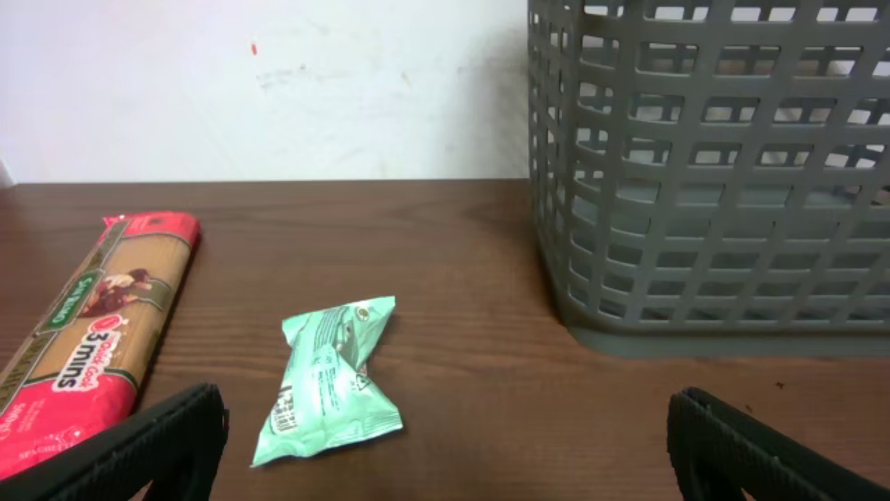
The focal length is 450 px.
**How far is it from the fingertips to the teal packet at (331, 411)? (in meters) Just the number.**
0.177

**Looking at this photo, what's the depth of the red spaghetti packet at (73, 375)? (in meters) Just the number.**
0.275

**The red spaghetti packet at (73, 375) sits on which side of the fingers, left or right?**
left

